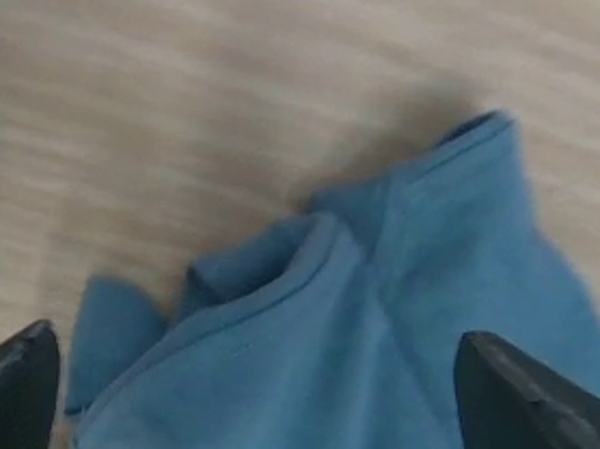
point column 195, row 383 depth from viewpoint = 0.203 m
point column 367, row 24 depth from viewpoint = 0.265 m
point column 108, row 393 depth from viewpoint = 0.208 m
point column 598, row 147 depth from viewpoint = 0.288 m
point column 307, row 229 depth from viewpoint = 0.239 m
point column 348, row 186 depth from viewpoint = 0.255 m
